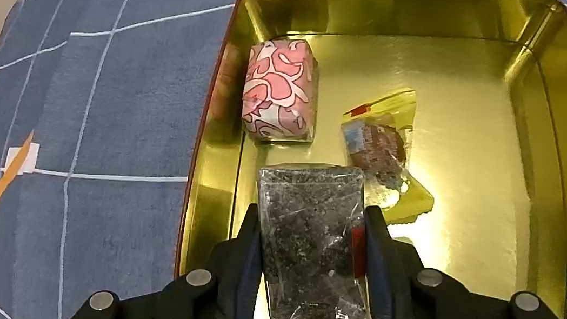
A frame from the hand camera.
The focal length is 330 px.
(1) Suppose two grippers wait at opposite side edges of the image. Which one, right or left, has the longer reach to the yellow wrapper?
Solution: left
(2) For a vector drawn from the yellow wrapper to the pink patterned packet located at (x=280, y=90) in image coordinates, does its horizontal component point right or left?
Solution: left
